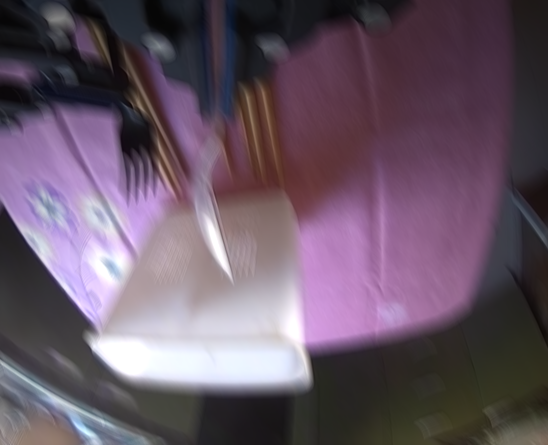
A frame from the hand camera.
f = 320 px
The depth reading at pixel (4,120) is 5.2 in.
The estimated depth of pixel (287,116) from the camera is 9.8 in.
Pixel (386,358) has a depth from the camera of 63.6 in.
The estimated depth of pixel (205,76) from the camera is 3.6 in.
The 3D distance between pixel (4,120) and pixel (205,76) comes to 5.6 in.
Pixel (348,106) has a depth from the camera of 9.5 in.
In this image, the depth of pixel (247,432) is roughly 42.0 in.
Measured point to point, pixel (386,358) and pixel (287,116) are 68.0 in apart.
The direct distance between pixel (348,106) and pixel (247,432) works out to 48.9 in.
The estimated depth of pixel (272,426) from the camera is 48.0 in.
